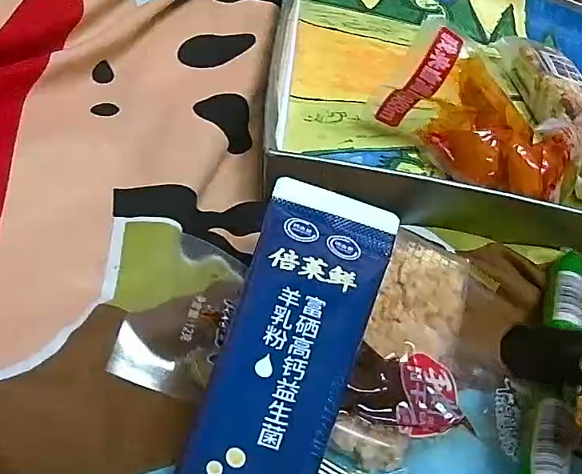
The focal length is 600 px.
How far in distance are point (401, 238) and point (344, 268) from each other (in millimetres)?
67

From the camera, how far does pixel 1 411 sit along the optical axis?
5.60 inches

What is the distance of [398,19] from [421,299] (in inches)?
10.07

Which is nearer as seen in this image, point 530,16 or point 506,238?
point 506,238

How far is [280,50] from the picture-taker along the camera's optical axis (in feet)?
1.020

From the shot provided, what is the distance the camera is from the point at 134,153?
258 millimetres

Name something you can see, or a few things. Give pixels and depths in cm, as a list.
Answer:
- tray (524, 223): 25.4 cm
- blue goat-milk powder sachet (285, 379): 15.2 cm

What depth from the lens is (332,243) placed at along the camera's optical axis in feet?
0.566

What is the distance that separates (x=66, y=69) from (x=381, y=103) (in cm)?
15.9

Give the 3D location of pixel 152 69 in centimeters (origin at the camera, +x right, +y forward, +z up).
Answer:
(-7.2, 30.6, 9.2)

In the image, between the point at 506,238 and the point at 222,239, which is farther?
the point at 506,238

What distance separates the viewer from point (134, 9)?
320 millimetres

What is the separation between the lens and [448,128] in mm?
290

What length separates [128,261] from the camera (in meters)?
0.216

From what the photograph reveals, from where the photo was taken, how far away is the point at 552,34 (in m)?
0.415

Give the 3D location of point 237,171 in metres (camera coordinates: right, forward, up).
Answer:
(-0.023, 0.265, 0.029)

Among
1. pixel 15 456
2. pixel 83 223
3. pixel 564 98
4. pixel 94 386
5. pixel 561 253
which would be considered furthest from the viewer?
pixel 564 98

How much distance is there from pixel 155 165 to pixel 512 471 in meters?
0.188
